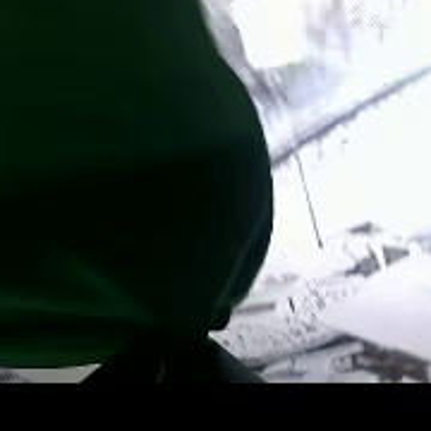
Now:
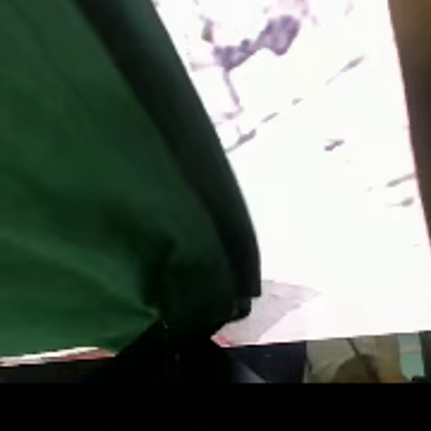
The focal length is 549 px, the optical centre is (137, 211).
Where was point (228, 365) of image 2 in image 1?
on the gripper
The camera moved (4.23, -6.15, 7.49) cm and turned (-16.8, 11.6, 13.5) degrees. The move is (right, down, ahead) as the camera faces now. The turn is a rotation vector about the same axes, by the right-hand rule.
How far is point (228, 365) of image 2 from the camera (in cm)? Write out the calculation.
Match in image 1: it moves with the camera, so can't triangulate
Depth by eye: about 14.9 cm
